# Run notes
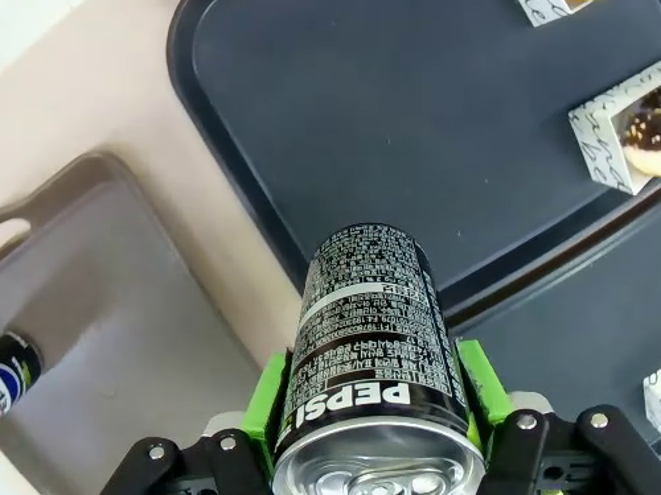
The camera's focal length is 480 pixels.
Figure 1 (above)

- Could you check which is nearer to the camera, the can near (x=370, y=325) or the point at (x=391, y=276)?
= can near (x=370, y=325)
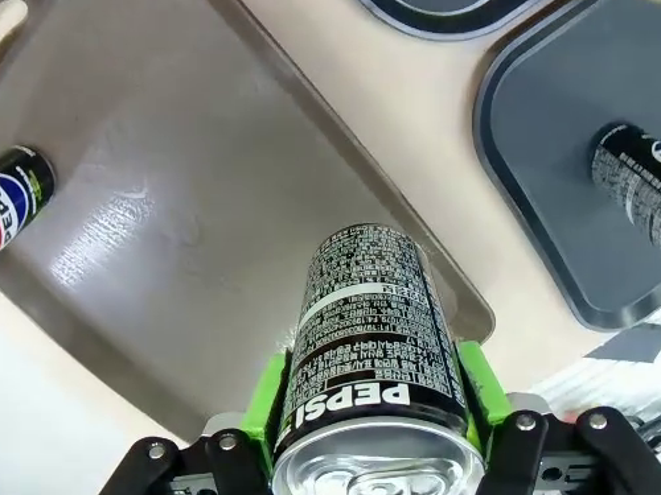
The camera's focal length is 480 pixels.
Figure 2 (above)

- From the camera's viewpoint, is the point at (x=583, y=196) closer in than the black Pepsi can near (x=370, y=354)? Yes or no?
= No
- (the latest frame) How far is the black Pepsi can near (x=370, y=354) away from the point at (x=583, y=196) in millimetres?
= 261
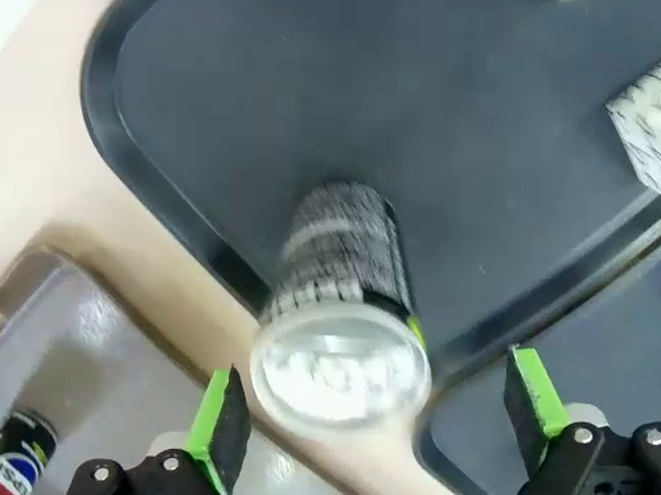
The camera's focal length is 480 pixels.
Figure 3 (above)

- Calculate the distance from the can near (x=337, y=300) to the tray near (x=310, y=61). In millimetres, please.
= 124
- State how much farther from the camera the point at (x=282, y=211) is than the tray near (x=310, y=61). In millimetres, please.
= 33
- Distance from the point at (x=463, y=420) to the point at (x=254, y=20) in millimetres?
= 270
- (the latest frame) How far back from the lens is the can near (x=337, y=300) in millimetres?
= 125
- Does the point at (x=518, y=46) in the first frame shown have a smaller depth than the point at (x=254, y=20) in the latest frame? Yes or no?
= No
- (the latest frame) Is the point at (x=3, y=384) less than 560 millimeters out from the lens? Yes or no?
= Yes
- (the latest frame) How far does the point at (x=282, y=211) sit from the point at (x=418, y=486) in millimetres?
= 243
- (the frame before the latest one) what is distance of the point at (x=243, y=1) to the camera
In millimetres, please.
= 241
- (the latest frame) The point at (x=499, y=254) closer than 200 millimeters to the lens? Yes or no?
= No
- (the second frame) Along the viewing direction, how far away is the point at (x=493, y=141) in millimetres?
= 282
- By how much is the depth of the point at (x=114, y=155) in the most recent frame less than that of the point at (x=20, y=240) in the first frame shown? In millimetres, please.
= 91
